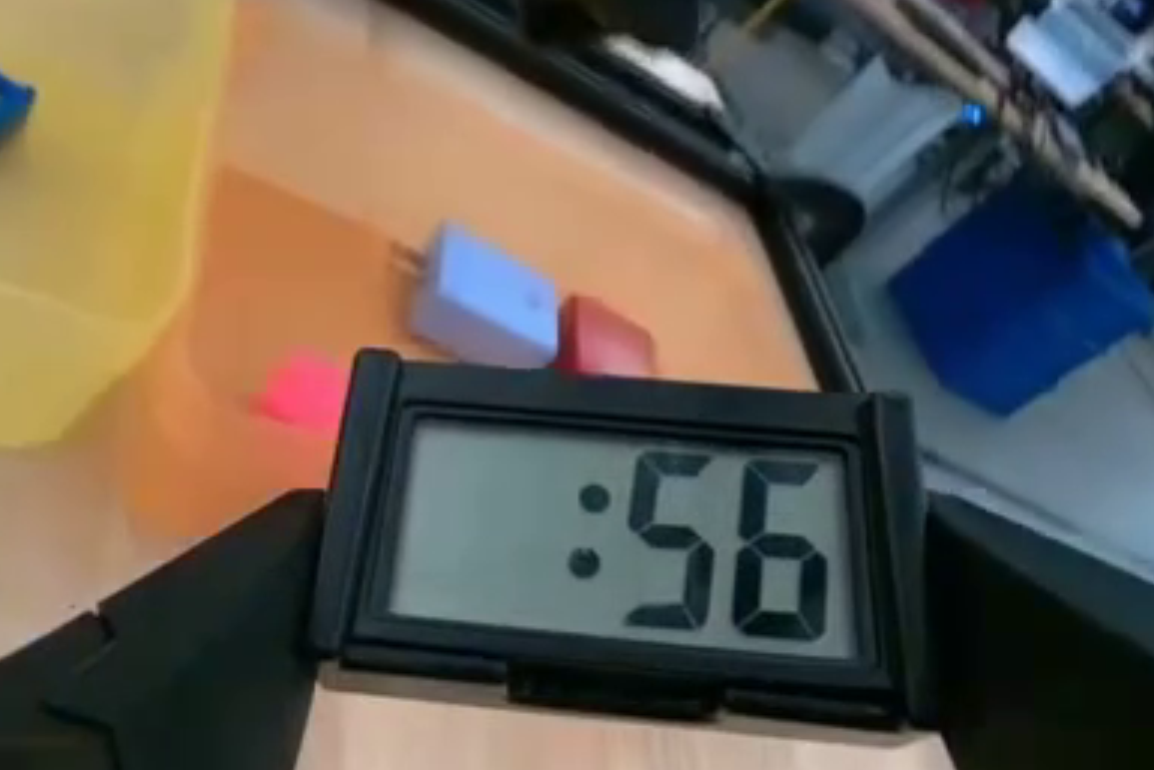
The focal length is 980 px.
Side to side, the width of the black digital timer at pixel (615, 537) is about 33 mm.
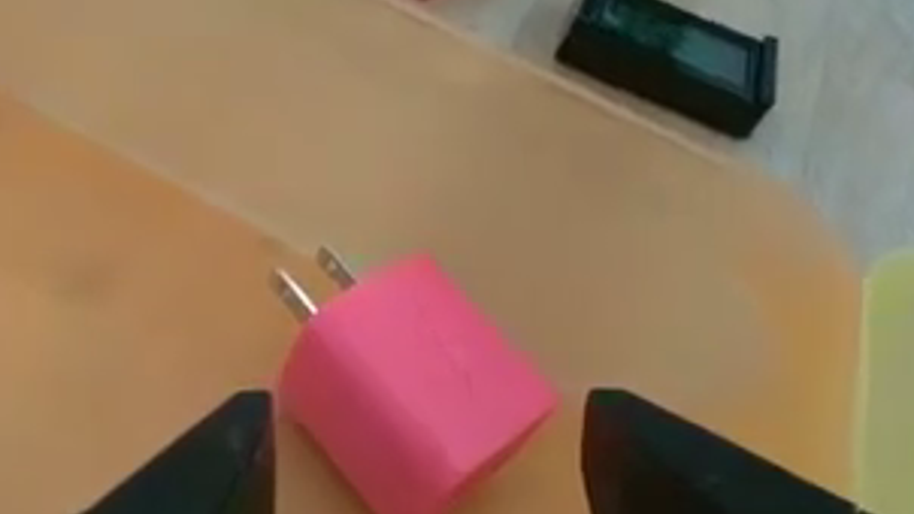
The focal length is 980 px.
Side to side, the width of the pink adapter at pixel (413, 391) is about 41 mm.
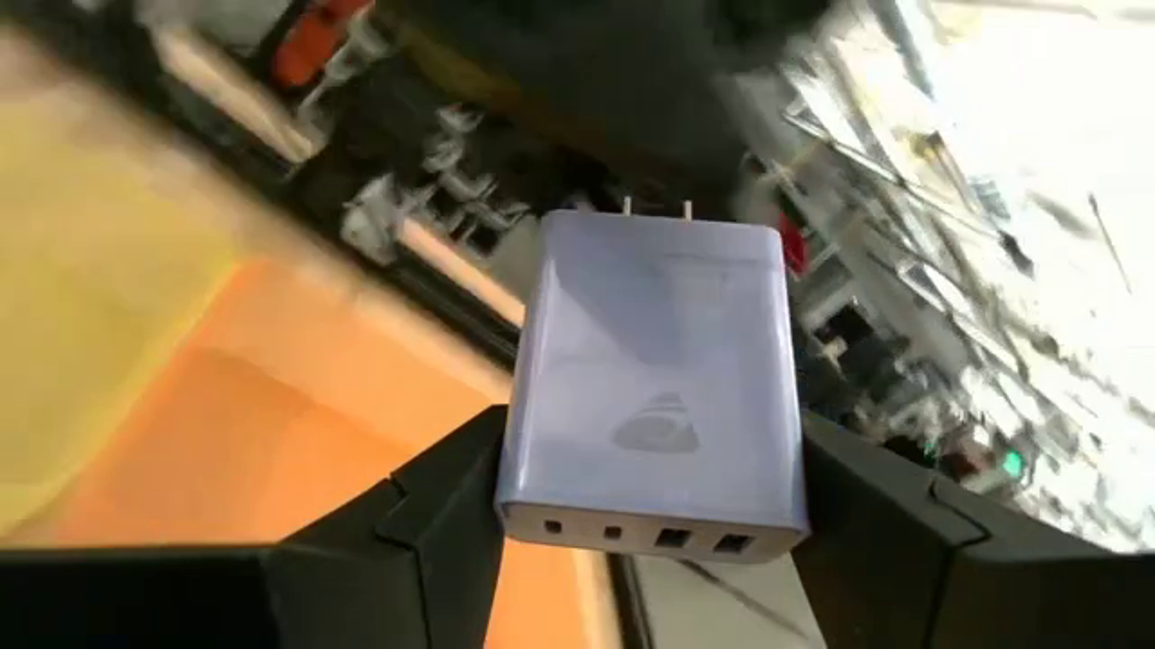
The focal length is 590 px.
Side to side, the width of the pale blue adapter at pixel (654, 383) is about 45 mm.
